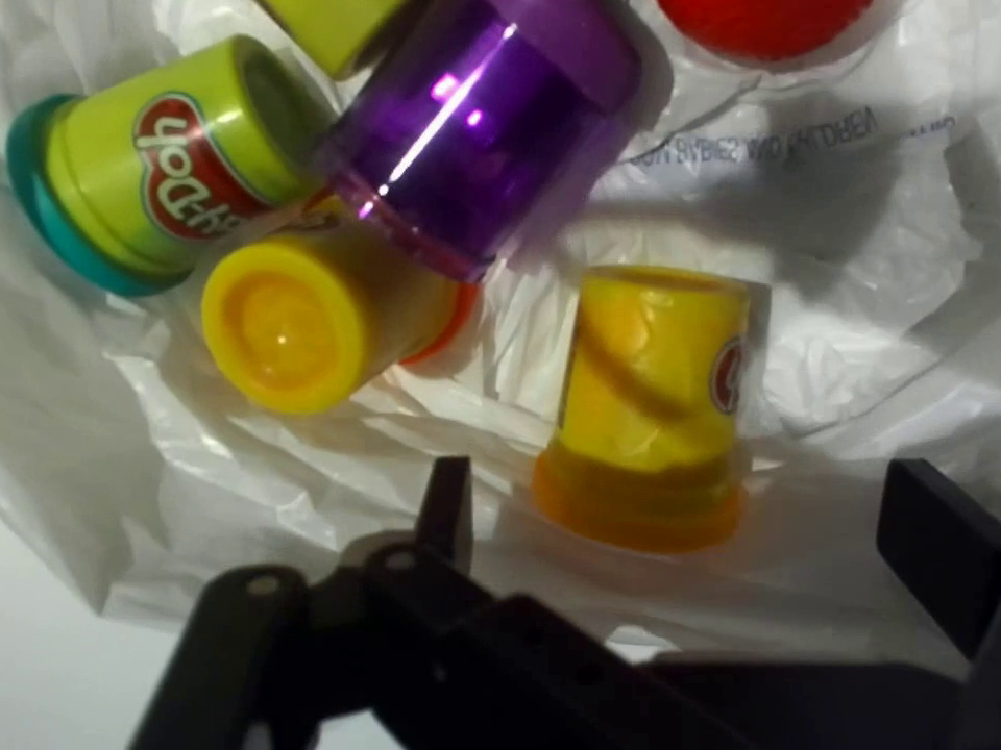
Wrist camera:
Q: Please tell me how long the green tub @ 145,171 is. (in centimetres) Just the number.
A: 6.4
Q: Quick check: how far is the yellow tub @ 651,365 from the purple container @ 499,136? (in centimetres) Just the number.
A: 5.4
